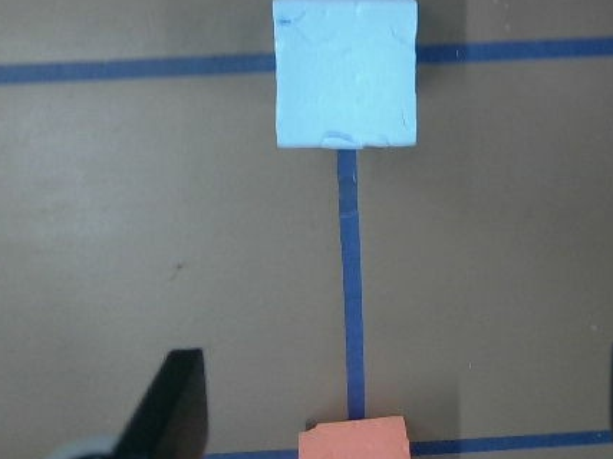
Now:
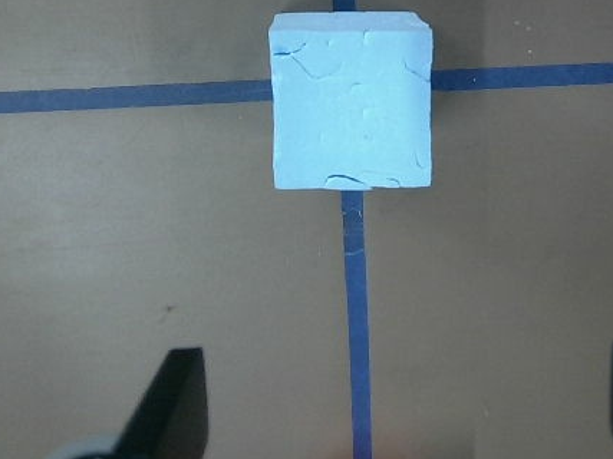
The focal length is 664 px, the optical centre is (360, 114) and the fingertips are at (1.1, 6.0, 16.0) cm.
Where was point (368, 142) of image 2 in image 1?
[360, 104]
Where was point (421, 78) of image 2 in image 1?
[407, 45]
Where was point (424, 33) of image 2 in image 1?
[409, 4]
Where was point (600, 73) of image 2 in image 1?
[572, 48]
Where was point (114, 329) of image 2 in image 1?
[128, 286]
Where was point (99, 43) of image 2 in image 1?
[118, 19]
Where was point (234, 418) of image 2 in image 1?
[238, 370]
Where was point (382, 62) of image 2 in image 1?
[373, 30]
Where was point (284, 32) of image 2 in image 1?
[286, 2]
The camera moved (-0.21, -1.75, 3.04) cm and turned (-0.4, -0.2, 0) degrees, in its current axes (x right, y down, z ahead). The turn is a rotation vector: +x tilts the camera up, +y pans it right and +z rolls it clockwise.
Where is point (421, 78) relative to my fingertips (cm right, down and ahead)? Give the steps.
Match in image 1: (407, 45)
Lens distortion: small
Corrected for the turn = (407, 45) rotated by (0.4, 0.2, 0) degrees = (409, 40)
Disparity in y = 40 - 78 = -38 px
Pixels from centre = 40 - 114 = -74 px
Depth = (focal length · move down - pixels from centre · move ahead) / disparity = (664 · (-1.75) - (-74) · 3.04) / (-38) = (-1162 - (-224.96)) / (-38) = -937.04 / (-38) = 24.7 cm
Right of the camera = (x - centre x) · depth / focal length = (421 - 360) · 24.7 / 664 = 2.3 cm
Down from the camera = (y - centre y) · depth / focal length = (78 - 114) · 24.7 / 664 = -1.3 cm
From the fingertips = (right, down, depth) - fingertips = (2.3, -1.3, 24.7) - (1.1, 6.0, 16.0) = (1.2, -7.3, 8.7) cm
If I closed now, would that point be between the fingertips? no
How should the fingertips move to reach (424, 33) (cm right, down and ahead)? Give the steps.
Match in image 1: (409, 4)
Lens distortion: small
Corrected for the turn = (409, 4) rotated by (0.4, 0.2, 0) degrees = (411, -1)
Disparity in y = -1 - 33 = -34 px
Pixels from centre = -1 - 114 = -115 px
Depth = (focal length · move down - pixels from centre · move ahead) / disparity = (664 · (-1.75) - (-115) · 3.04) / (-34) = (-1162 - (-349.6)) / (-34) = -812.4 / (-34) = 23.9 cm
Right of the camera = (x - centre x) · depth / focal length = (424 - 360) · 23.9 / 664 = 2.3 cm
Down from the camera = (y - centre y) · depth / focal length = (33 - 114) · 23.9 / 664 = -2.9 cm
From the fingertips = (right, down, depth) - fingertips = (2.3, -2.9, 23.9) - (1.1, 6.0, 16.0) = (1.2, -8.9, 7.9) cm
If I closed now, would that point be between the fingertips? no
